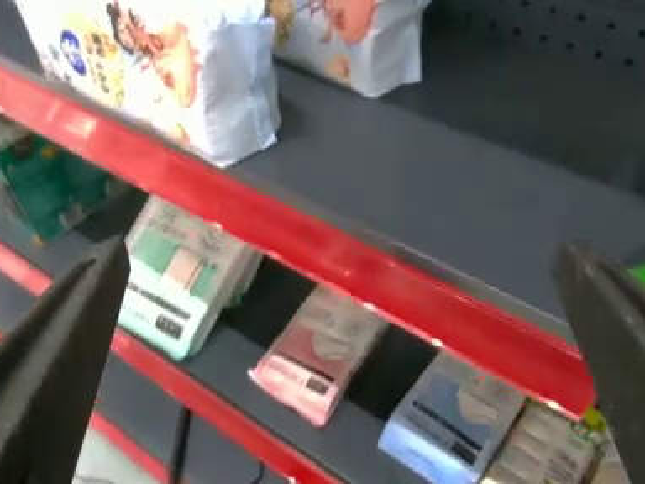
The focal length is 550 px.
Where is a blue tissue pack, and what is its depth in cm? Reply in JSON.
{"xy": [456, 412], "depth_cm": 66.9}
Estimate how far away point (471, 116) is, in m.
0.433
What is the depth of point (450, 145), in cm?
40.8
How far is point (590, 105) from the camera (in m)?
0.443
